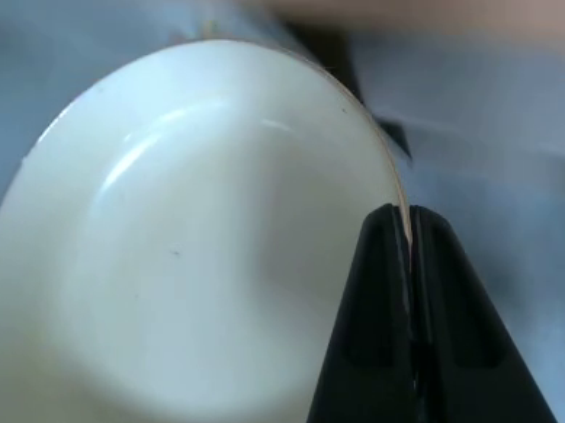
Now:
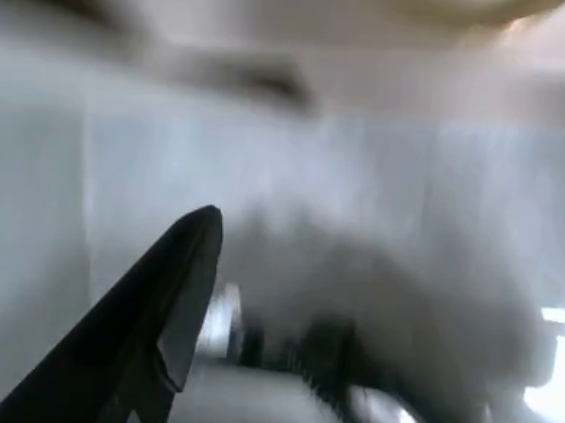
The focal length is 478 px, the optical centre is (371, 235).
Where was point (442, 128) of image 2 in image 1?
[480, 184]
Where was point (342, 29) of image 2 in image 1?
[445, 107]
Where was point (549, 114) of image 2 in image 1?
[553, 182]
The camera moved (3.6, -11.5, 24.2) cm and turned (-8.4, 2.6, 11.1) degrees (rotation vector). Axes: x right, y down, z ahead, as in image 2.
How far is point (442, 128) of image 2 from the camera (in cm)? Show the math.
Same point in image 1: (480, 184)
Lens distortion: small
With the camera's turn undone = (480, 184) rotated by (8.4, -2.6, -11.1) degrees = (441, 94)
Parallax in y = 94 − 128 = -34 px
Pixels from centre = 94 − 235 = -141 px
Depth = (focal length × move down − pixels from centre × move ahead) / parallax = (478 × (-11.5) − (-141) × 24.2) / (-34) = (-5497 − (-3412.2)) / (-34) = -2084.8 / (-34) = 61.3 cm
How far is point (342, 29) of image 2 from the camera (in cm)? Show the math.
Same point in image 1: (445, 107)
Lens distortion: small
With the camera's turn undone = (445, 107) rotated by (8.4, -2.6, -11.1) degrees = (392, 19)
Parallax in x = 392 − 342 = 50 px
Pixels from centre = 392 − 371 = 21 px
Depth = (focal length × move right − pixels from centre × move ahead) / parallax = (478 × 3.6 − 21 × 24.2) / 50 = (1720.8 − 508.2) / 50 = 1212.6 / 50 = 24.3 cm
